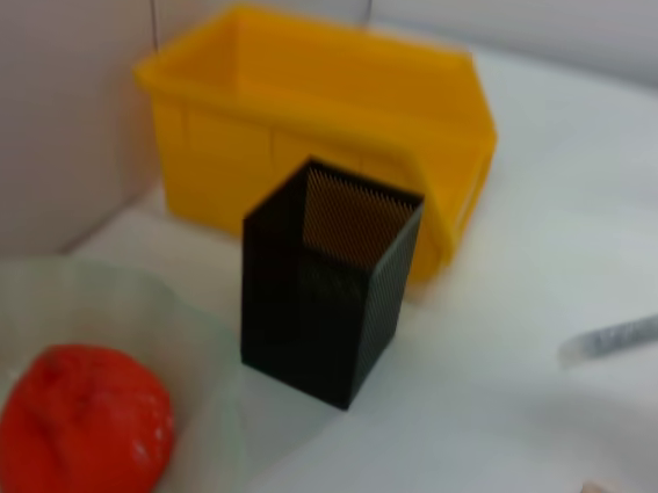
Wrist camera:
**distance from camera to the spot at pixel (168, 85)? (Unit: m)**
The spot at pixel (168, 85) sits about 0.43 metres away.

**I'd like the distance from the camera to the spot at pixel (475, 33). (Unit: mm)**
The spot at pixel (475, 33) sits about 812 millimetres away.

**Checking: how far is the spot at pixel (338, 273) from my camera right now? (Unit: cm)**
Roughly 34 centimetres from the viewpoint.

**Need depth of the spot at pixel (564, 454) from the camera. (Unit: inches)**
It's about 15 inches away.

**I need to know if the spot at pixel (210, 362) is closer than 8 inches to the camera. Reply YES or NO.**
NO

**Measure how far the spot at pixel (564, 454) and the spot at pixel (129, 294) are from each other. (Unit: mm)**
It's about 253 millimetres.

